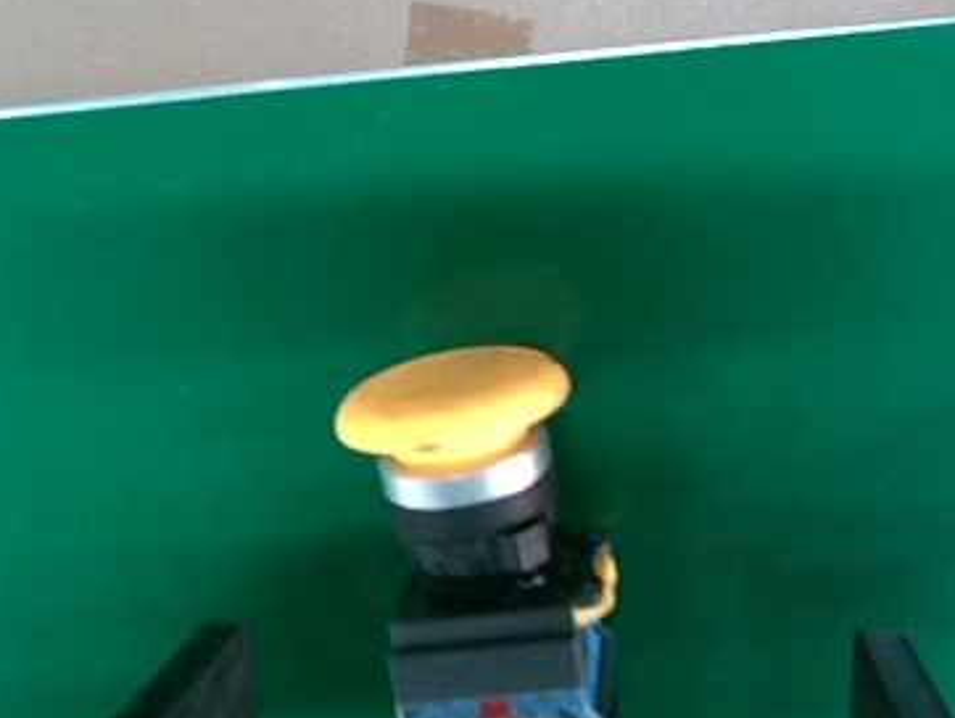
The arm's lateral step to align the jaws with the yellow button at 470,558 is 1.5 centimeters to the left.
